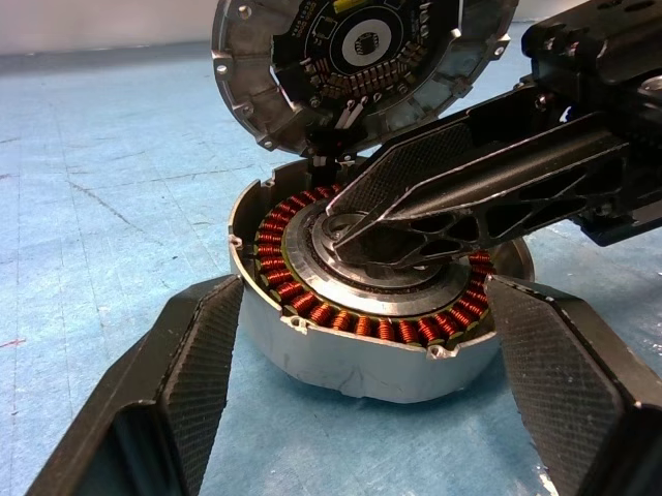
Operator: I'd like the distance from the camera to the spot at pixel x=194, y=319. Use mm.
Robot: 75 mm.
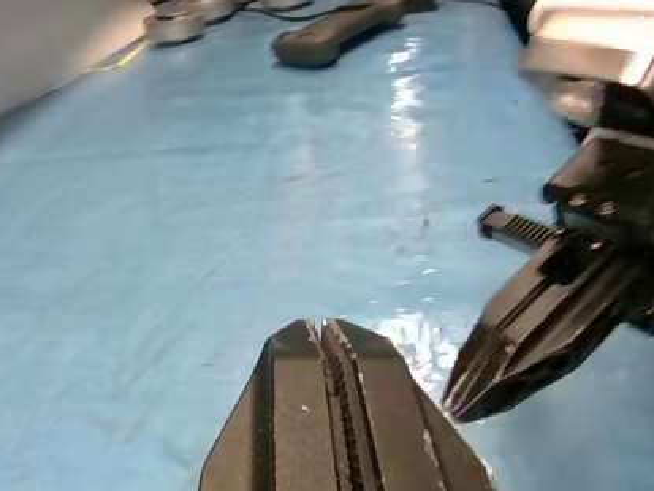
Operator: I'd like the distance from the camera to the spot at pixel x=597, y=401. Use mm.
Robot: 291 mm.
